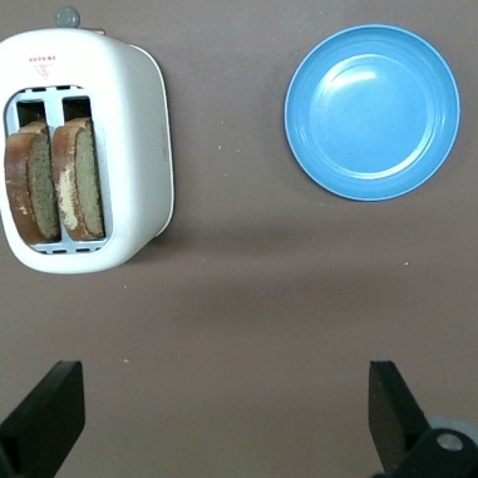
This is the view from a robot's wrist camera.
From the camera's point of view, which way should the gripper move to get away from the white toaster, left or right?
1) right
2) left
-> 1
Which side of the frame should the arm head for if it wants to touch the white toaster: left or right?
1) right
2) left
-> 2
